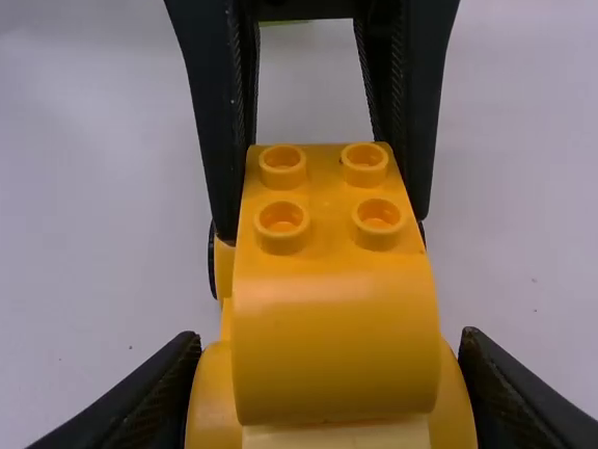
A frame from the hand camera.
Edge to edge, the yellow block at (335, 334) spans 33mm.
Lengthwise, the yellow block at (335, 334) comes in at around 53mm.
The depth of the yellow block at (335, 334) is 64mm.
